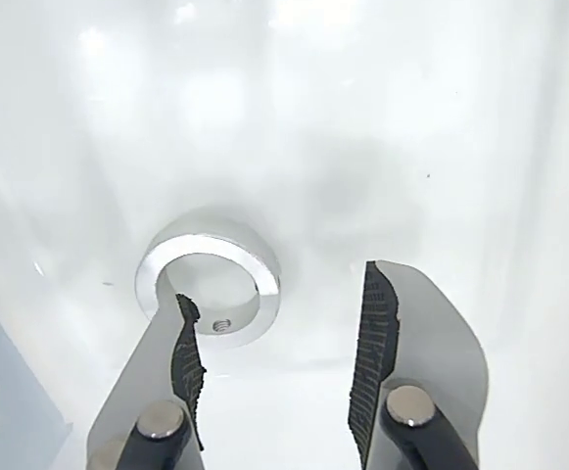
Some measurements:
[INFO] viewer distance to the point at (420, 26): 0.13 metres
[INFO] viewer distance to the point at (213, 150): 0.16 metres
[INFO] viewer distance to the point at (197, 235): 0.16 metres
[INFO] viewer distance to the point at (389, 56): 0.14 metres
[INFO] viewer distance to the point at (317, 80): 0.14 metres
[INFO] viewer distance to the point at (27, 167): 0.16 metres
